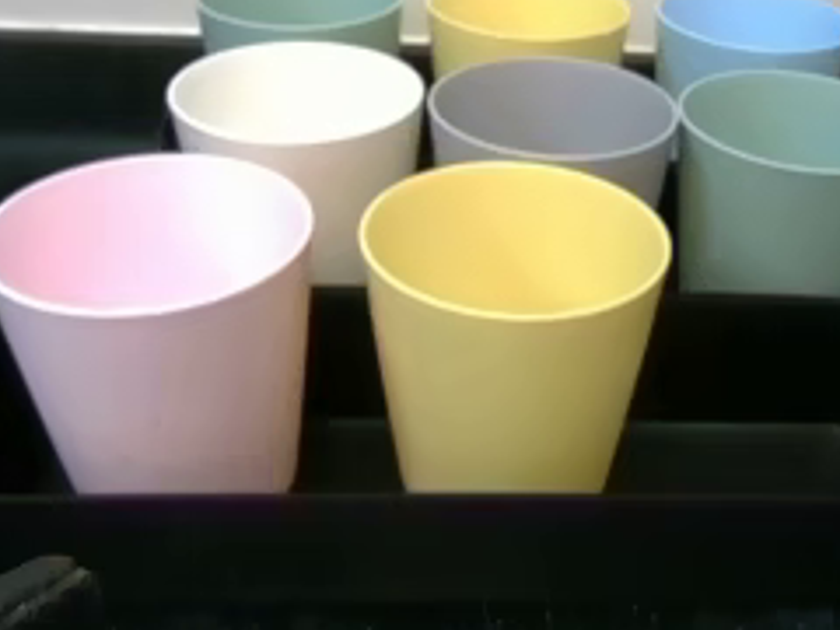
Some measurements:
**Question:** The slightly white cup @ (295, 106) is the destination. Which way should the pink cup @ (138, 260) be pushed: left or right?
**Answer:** Right

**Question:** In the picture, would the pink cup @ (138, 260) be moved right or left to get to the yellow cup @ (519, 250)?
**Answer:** Right

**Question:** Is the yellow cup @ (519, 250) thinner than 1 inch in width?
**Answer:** No

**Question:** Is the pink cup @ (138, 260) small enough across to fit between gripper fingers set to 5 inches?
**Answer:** Yes

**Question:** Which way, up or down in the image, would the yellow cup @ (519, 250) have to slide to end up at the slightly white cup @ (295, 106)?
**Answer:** Up

